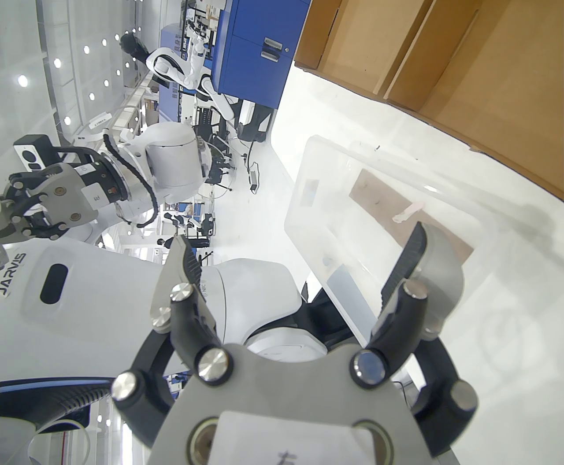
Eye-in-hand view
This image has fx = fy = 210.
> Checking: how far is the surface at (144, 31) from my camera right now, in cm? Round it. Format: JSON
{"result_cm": 456}
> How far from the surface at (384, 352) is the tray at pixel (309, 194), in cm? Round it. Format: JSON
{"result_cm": 39}
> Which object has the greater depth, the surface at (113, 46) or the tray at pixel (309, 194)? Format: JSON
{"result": "surface at (113, 46)"}
